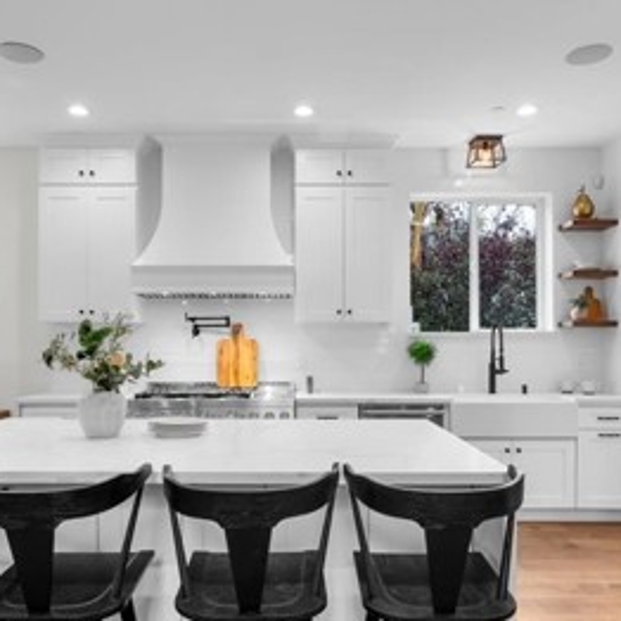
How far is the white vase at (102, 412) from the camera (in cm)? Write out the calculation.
Endpoints: (78, 414), (126, 414)
Real span ≈ 18.8 cm
Span in pixels = 126 − 78 = 48 px
Focal length ≈ 680 px
Distance from the camera = focal length × real span / span in pixels = 680 × 18.8 / 48 = 266.3 cm
